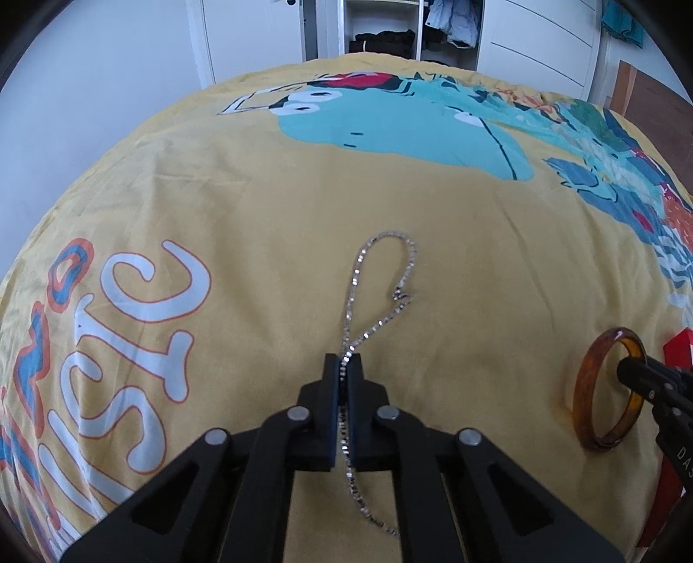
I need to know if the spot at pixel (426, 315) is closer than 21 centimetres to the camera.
yep

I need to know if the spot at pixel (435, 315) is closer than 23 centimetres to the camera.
yep

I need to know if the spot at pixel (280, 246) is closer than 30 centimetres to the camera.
yep

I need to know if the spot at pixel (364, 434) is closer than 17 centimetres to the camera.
yep

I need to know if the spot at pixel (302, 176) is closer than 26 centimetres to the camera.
yep

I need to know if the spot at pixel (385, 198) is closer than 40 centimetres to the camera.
yep

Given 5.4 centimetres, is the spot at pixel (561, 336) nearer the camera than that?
nope

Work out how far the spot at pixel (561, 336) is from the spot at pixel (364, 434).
Roughly 13.5 centimetres.

